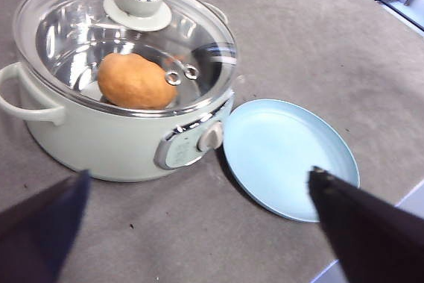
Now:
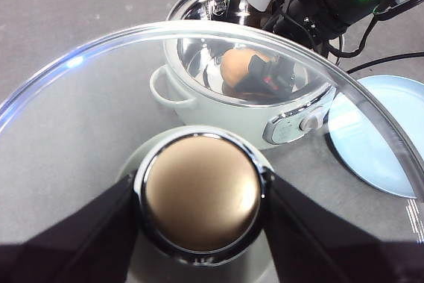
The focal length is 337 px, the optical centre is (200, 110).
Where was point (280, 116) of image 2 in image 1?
[175, 131]
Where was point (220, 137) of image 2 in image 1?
moved
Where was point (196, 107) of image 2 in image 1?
[63, 122]
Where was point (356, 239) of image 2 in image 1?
on the gripper
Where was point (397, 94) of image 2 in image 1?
[281, 118]
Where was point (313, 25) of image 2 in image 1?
moved
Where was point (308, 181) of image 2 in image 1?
[205, 214]
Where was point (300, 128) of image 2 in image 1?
[198, 148]
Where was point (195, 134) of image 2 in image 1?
moved
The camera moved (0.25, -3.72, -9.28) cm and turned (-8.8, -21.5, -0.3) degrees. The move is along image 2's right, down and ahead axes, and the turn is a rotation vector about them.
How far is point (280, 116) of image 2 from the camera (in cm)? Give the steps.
In image 1: (175, 131)
Lens distortion: small
Corrected for the turn = (175, 131) rotated by (8.8, 21.5, 0.3) degrees = (305, 78)
Shift in y = 78 - 116 = -38 px
Pixels from centre = 78 - 110 = -32 px
Depth = (focal length * move down - pixels from centre * move ahead) / shift = (337 * (-3.72) - (-32) * (-9.28)) / (-38) = (-1253.64 - 296.96) / (-38) = -1550.6 / (-38) = 40.8 cm
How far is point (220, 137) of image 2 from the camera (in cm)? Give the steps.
In image 1: it moved, so can't triangulate
Depth: about 11.3 cm
